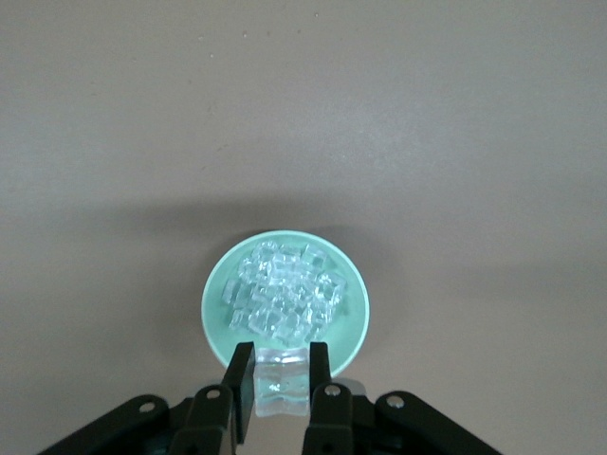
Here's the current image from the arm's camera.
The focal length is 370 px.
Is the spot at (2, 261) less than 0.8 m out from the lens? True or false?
true

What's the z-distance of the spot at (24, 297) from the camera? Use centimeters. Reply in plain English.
Measured from the camera, the spot at (24, 297) is 34.8 cm away.

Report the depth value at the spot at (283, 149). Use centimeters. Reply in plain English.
In this image, the depth of the spot at (283, 149) is roughly 32.8 cm.

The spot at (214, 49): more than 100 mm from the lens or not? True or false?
true

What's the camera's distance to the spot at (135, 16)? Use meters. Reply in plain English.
In this image, the depth of the spot at (135, 16) is roughly 0.311 m.

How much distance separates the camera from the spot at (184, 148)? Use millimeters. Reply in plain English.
The distance from the camera to the spot at (184, 148) is 328 mm.

